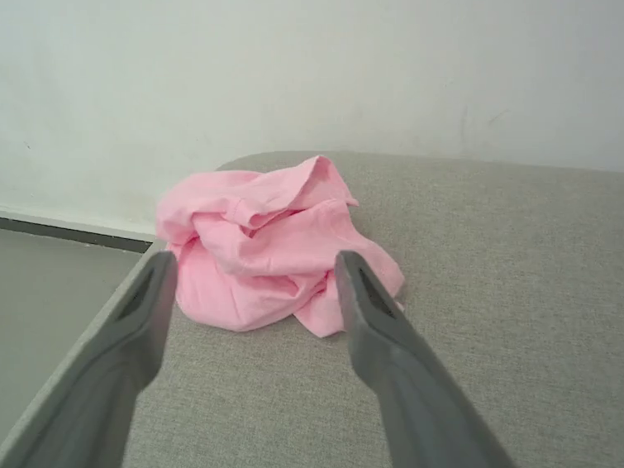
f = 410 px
| proximity winner point column 603, row 221 vs the garment near column 265, row 244 | the garment near column 265, row 244 |
| larger camera distance point column 6, row 405 or point column 518, row 30 | point column 6, row 405 |
| point column 110, row 270 distance from lens | 90.5 cm |
| distance between point column 603, row 221 and the garment near column 265, row 244 | 28.4 cm |
| distance point column 124, row 176 to point column 270, row 41 | 44.2 cm |
| depth order point column 124, row 176 vs point column 270, row 41 - farther | point column 124, row 176 |
| camera-to-point column 169, row 69 distance | 62.1 cm |
| distance point column 6, row 405 to point column 110, row 270 | 32.4 cm |
